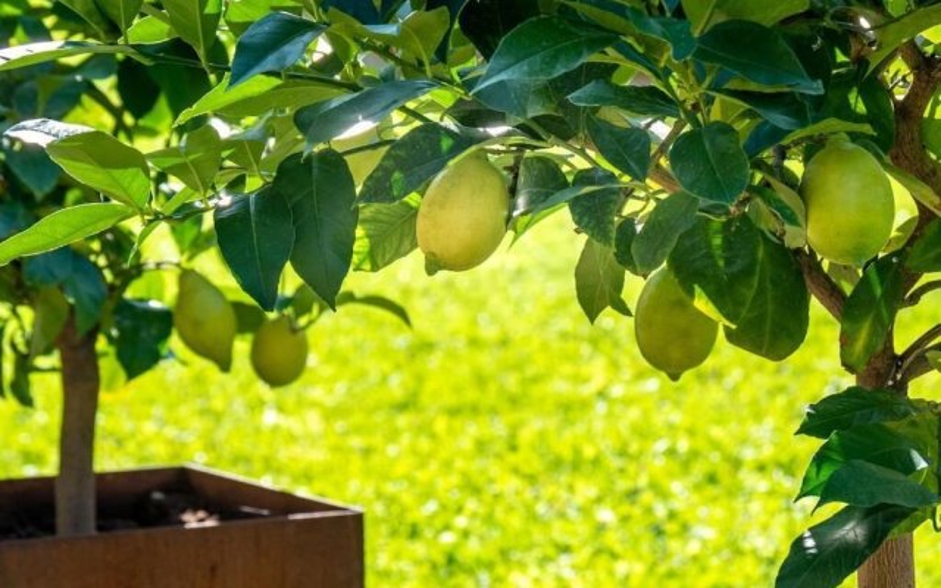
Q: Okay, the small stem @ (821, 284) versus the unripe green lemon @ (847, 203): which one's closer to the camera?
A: unripe green lemon
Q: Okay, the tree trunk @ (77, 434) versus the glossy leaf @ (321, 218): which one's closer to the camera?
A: glossy leaf
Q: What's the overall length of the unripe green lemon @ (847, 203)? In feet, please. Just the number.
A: 0.3
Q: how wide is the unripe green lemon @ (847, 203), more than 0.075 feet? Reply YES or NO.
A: YES
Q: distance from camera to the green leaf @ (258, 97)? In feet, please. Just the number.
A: 5.3
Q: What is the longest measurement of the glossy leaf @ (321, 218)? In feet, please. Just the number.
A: 0.3
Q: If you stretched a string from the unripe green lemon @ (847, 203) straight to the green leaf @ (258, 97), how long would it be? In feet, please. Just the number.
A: 1.3
